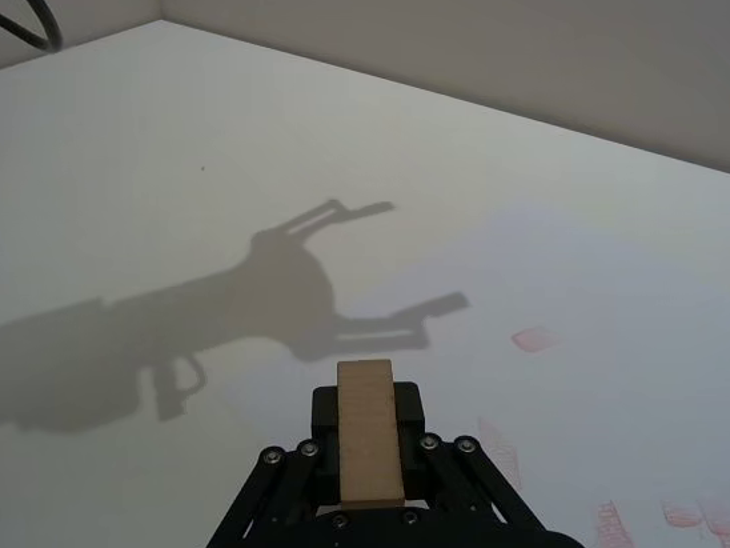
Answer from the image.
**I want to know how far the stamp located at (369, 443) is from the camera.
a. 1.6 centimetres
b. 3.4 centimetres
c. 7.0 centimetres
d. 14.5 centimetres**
d.

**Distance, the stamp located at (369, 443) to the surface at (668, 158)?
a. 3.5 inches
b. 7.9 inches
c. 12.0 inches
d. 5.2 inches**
c.

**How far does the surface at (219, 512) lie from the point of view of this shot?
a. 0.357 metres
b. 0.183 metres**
b.

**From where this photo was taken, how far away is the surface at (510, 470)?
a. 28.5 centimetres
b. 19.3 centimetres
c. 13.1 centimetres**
b.

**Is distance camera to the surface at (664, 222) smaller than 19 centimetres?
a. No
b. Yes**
a.

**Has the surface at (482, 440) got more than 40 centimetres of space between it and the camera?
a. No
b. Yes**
a.

